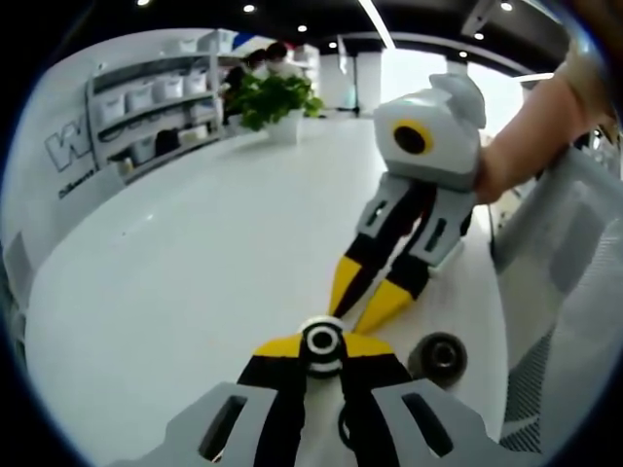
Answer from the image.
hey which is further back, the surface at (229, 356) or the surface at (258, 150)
Between the surface at (229, 356) and the surface at (258, 150), the greater distance from the camera belongs to the surface at (258, 150).
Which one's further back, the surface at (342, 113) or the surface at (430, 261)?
Depth comparison of the surface at (342, 113) and the surface at (430, 261): the farther is the surface at (342, 113).
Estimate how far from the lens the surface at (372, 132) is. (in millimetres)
From the lens, the surface at (372, 132) is about 881 mm away.
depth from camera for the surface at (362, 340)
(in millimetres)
The distance from the camera to the surface at (362, 340) is 96 mm.
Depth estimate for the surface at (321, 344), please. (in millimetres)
The surface at (321, 344) is at a depth of 122 mm.
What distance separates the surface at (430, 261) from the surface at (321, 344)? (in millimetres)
A straight line from the surface at (430, 261) to the surface at (321, 344) would be 88 mm long.
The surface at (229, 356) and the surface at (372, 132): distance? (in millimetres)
The estimated distance from the surface at (372, 132) to the surface at (229, 356) is 1019 mm.
